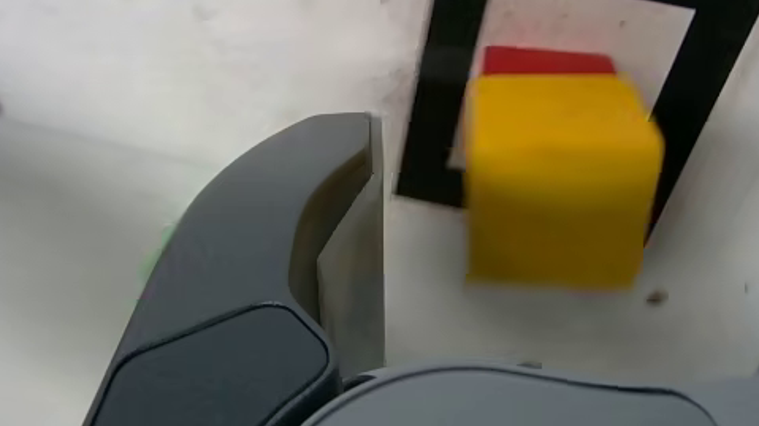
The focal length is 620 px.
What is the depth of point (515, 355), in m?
0.274
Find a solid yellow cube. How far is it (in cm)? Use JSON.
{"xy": [563, 146], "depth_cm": 13.5}
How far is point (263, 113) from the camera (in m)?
0.227
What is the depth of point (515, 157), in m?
0.137
